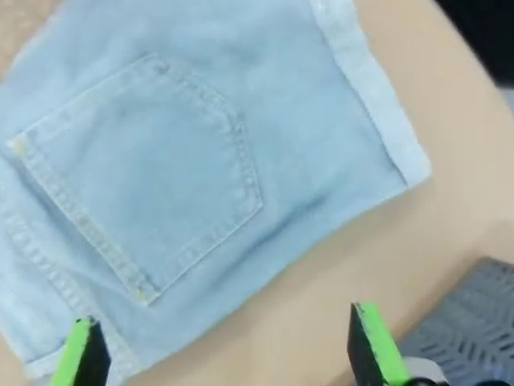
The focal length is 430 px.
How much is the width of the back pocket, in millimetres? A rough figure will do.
118 mm
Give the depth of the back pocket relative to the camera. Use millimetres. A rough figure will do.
253 mm
